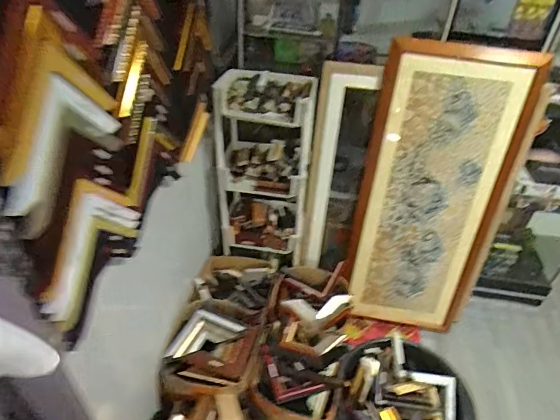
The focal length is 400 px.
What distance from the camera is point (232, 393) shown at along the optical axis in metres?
1.228

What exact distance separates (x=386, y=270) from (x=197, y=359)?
0.823m

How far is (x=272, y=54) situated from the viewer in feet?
5.046

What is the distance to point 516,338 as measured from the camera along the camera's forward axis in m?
1.850

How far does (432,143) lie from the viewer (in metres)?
1.408

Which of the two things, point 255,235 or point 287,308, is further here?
point 255,235

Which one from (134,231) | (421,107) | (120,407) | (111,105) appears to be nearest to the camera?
(111,105)

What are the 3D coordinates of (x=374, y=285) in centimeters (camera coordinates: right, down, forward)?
(39.6, 31.5, 167.6)

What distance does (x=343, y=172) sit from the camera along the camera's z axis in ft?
5.995

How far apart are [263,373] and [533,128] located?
1.240m

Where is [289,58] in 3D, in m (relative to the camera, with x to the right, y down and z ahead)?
(0.039, -0.592, 1.561)

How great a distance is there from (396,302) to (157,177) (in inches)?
44.91

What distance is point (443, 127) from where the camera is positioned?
1.378 m

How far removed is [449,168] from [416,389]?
0.790m

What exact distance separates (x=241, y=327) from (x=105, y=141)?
81.3 centimetres

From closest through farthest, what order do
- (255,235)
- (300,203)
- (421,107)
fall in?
(421,107), (300,203), (255,235)

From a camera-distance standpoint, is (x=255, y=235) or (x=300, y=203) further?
(x=255, y=235)

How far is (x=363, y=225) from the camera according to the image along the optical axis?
1588 millimetres

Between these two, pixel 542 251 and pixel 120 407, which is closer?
pixel 120 407

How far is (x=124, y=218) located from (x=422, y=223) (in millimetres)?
1130

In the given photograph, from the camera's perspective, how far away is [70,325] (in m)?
0.691

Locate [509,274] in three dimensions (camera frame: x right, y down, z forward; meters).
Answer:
(1.021, 0.286, 1.778)

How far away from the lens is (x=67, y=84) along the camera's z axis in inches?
23.35
